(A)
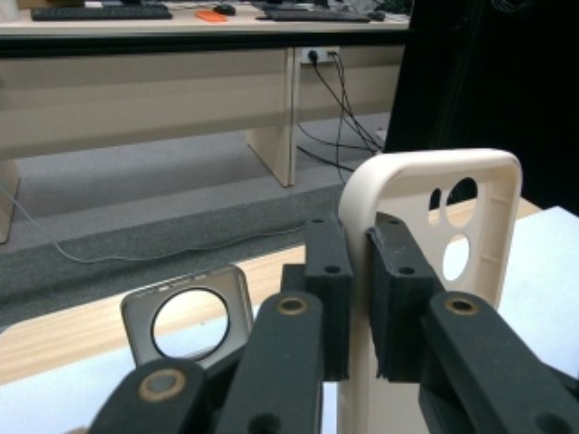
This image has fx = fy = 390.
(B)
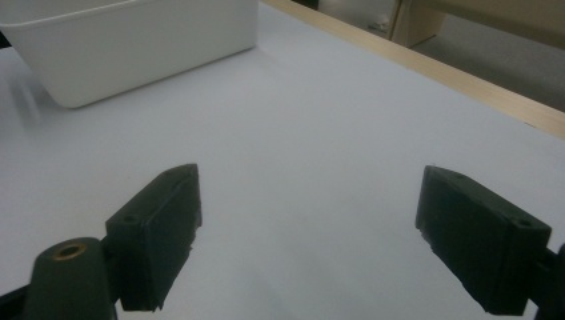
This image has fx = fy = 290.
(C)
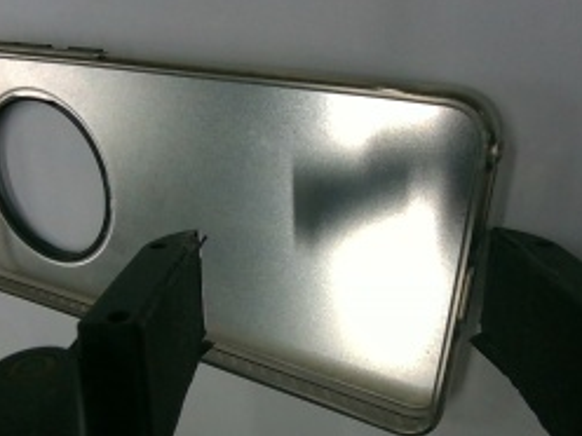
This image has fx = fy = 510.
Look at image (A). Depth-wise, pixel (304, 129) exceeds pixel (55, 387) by 2.08m.
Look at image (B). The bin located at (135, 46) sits 0.31m from the camera.
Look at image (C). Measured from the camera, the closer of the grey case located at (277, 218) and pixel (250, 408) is the grey case located at (277, 218).
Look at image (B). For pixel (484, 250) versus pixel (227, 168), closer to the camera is pixel (484, 250).
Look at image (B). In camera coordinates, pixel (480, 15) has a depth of 1.36m.
